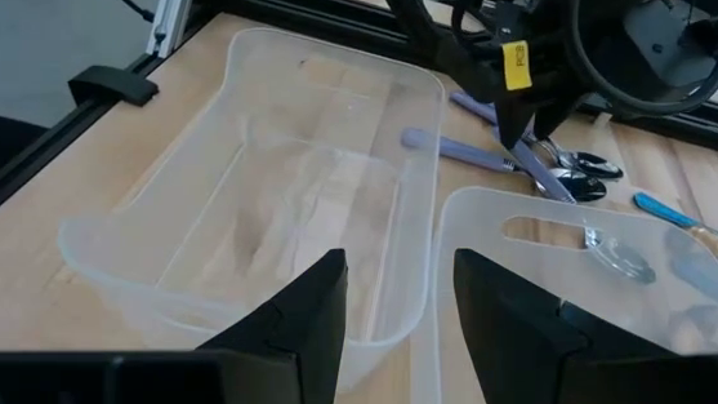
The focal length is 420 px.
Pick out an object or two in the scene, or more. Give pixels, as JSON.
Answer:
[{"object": "clear trays", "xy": [268, 230]}]

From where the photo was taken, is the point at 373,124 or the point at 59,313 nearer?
the point at 59,313

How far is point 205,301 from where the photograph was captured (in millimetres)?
228

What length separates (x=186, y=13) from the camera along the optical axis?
387 mm

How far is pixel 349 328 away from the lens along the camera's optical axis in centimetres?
23.8

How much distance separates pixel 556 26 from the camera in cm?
25.0

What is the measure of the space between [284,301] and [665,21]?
11.14 inches

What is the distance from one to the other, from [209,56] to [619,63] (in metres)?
0.339

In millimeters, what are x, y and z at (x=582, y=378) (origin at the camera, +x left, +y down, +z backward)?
(-30, 24, -56)

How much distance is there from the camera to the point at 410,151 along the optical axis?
0.353 meters

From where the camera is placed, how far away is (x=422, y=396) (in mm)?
220

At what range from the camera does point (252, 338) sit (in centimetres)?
6.1

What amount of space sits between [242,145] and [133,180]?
0.079 meters

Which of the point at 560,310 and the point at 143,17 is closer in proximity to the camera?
the point at 560,310

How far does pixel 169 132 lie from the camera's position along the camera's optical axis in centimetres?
31.7

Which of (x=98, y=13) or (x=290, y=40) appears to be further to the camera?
(x=98, y=13)

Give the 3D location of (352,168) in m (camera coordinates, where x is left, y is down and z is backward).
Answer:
(0.005, -0.026, -0.327)

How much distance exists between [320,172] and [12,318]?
0.642 feet
